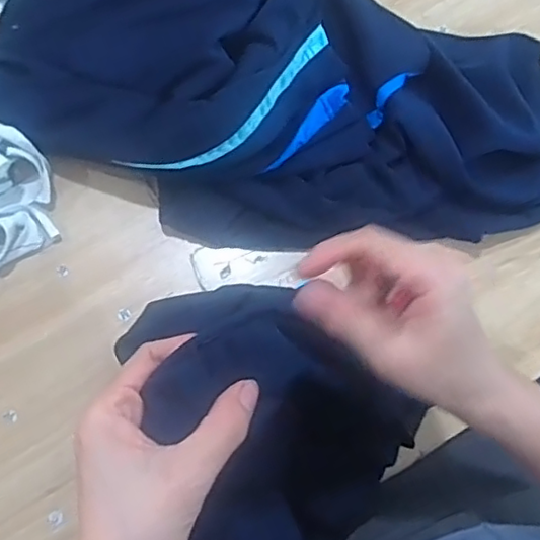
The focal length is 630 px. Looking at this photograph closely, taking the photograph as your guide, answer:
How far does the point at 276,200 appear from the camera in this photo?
530 millimetres

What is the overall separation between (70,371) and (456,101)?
0.388 m

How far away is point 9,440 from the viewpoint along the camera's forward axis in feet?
1.663

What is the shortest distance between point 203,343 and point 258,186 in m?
0.240

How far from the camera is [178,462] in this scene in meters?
0.294

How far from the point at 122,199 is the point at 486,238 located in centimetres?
31.5

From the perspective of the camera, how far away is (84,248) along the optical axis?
0.549 m

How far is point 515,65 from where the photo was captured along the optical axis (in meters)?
0.548

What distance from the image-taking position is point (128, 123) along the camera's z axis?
0.492 metres

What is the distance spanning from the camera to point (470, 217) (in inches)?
20.61

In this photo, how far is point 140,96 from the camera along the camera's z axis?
484 millimetres

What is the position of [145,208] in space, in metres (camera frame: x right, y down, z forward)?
(-0.109, -0.056, 0.554)

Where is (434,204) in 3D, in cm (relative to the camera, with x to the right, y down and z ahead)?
(13.5, -5.6, 51.9)

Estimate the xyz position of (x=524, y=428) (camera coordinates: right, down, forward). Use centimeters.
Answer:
(13.2, 8.1, 33.5)

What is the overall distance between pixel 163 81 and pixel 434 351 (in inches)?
11.57

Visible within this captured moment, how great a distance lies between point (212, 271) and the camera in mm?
540

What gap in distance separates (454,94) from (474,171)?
6.9cm
